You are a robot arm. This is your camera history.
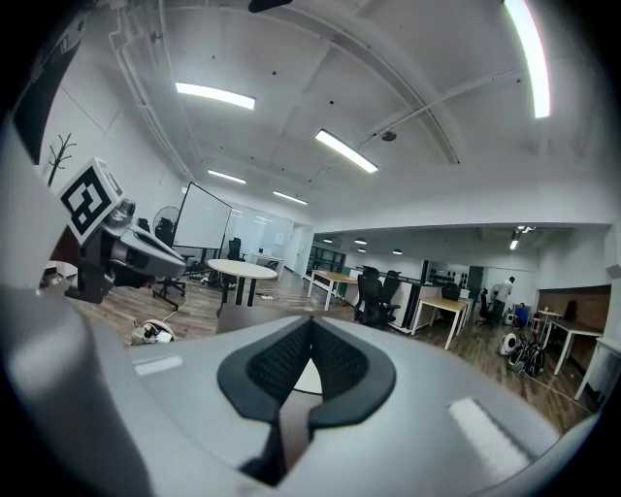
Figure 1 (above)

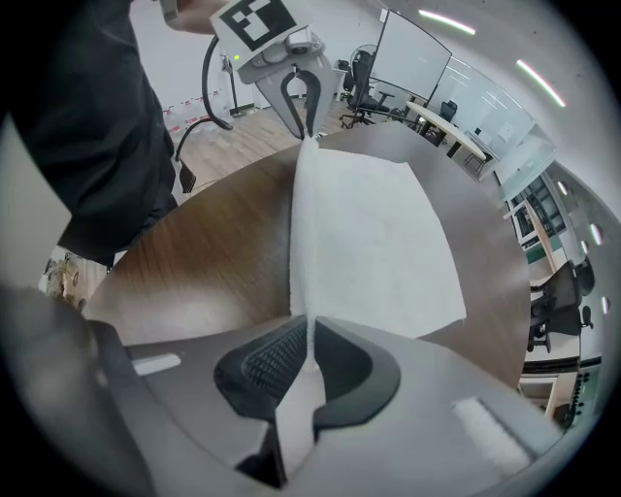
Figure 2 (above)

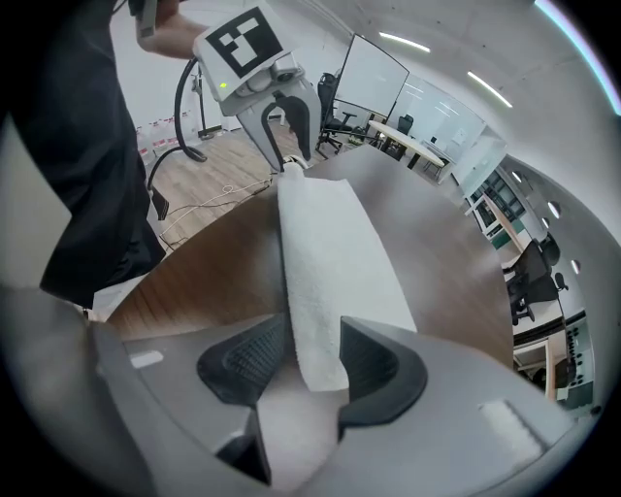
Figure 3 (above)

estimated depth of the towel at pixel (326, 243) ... 0.19 metres
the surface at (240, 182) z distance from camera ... 1.34 metres
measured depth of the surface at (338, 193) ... 0.26 metres
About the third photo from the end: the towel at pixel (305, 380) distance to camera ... 0.35 metres
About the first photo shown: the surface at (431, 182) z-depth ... 2.31 metres
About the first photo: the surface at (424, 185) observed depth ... 2.44 metres
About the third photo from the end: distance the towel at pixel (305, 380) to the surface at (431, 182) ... 3.47 metres
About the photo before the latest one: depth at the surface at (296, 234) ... 0.15 metres
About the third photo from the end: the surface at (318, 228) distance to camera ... 5.68 metres
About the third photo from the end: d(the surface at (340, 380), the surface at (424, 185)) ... 3.49 metres
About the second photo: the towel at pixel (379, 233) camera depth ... 0.18 metres
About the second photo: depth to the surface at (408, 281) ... 0.15 metres
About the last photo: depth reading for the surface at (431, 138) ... 2.91 metres
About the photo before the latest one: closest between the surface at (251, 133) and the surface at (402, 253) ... the surface at (402, 253)
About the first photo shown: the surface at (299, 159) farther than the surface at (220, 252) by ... 1.00 metres
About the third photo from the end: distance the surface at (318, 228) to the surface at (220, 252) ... 3.74 metres
